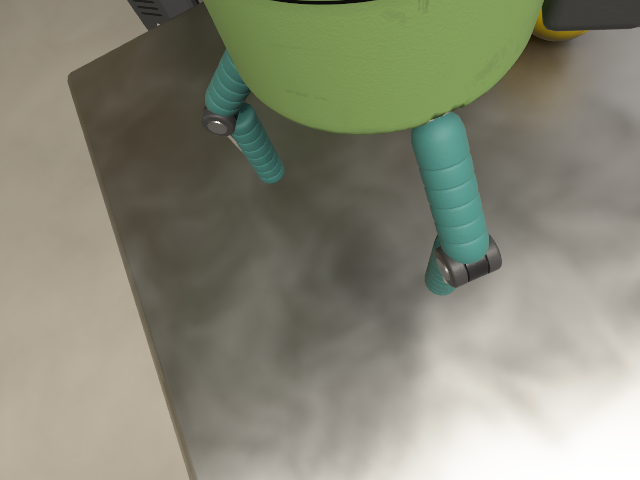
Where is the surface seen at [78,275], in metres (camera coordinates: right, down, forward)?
(-0.745, 0.110, 1.284)

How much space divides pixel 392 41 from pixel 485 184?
19.4 centimetres

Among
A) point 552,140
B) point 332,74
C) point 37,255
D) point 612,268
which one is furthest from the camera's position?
point 37,255

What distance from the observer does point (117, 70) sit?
340mm

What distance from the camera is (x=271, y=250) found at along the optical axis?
10.19 inches

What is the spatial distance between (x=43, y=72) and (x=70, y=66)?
11.9 centimetres

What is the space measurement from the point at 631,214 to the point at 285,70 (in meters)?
0.227

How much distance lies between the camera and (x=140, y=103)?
1.058ft

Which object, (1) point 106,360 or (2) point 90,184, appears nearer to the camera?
(1) point 106,360

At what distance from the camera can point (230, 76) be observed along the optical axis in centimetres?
14.0

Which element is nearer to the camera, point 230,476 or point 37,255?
point 230,476

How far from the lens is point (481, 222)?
0.117 m

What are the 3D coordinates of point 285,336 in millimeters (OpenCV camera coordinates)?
(-20, 55, 238)

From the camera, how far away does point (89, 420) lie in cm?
111.8

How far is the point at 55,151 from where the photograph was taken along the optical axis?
148.3cm

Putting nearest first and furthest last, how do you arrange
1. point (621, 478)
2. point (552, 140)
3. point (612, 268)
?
point (621, 478) → point (612, 268) → point (552, 140)

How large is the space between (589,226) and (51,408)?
136.5 cm

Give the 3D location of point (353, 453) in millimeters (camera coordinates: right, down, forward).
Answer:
(17, 108, 211)

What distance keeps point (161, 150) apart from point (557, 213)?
0.263 m

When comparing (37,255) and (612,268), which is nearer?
(612,268)

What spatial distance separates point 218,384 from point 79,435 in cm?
113.8

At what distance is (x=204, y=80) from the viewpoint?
31.9 centimetres

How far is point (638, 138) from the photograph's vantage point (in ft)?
0.791
